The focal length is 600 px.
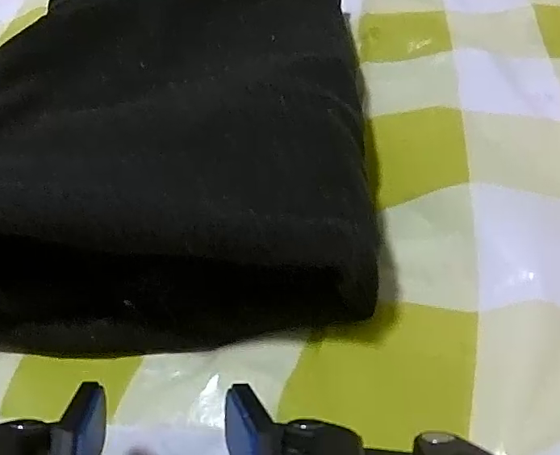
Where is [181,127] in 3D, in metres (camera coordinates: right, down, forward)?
(-0.038, -0.040, 0.235)

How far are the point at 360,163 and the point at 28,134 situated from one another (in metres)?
0.157

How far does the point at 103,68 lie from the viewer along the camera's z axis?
0.297 meters

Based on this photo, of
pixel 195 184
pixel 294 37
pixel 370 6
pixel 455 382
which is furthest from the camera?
pixel 370 6

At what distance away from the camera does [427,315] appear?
7.48 inches

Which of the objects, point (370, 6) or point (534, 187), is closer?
point (534, 187)

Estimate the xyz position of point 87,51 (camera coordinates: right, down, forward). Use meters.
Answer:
(-0.101, -0.097, 0.304)

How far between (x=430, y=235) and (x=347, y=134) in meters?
0.050

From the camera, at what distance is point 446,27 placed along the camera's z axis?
12.97 inches

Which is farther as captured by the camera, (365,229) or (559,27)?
(559,27)

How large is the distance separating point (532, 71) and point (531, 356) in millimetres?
174

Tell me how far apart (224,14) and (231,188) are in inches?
6.15

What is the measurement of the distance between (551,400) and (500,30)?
235mm

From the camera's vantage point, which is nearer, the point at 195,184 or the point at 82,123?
the point at 195,184

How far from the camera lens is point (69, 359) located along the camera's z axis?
8.17 inches

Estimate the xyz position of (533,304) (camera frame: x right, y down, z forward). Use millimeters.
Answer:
(85, 24, 185)

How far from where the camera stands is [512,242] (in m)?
0.207

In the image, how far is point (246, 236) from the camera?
0.586 feet

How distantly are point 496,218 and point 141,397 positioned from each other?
0.468 feet

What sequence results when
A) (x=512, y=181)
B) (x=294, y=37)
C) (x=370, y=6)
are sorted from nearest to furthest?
(x=512, y=181) < (x=294, y=37) < (x=370, y=6)

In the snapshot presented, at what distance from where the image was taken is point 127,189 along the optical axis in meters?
0.193

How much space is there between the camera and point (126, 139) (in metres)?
0.238

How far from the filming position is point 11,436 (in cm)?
8.3
